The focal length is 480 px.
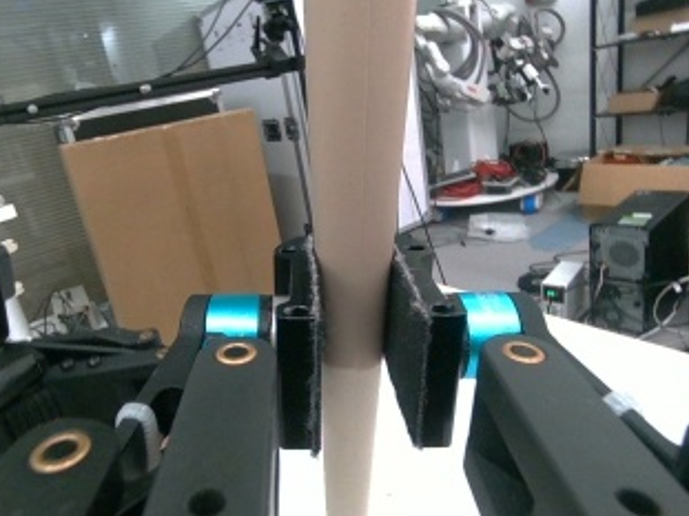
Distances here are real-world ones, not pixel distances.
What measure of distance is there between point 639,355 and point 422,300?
454 millimetres

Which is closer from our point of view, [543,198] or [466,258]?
[466,258]

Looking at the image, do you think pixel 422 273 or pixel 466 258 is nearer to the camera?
pixel 422 273

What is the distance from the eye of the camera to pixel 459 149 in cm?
305.0

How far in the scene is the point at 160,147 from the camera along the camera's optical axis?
5.845ft

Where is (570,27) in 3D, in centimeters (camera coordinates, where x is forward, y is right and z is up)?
(290.3, 129.6, 133.3)

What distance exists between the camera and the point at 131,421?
0.194 feet

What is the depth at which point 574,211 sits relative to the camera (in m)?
2.753

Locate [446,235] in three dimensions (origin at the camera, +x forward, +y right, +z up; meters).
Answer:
(2.717, 0.553, 0.122)

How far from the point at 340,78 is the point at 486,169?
2958 mm

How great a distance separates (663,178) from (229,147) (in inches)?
72.08

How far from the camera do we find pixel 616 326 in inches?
63.76

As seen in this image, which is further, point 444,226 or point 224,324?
point 444,226

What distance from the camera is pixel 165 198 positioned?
182.8 cm

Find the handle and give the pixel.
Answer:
(360, 127)

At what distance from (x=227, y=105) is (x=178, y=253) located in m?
0.965

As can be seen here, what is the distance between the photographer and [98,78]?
2382 millimetres

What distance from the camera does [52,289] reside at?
2381 mm
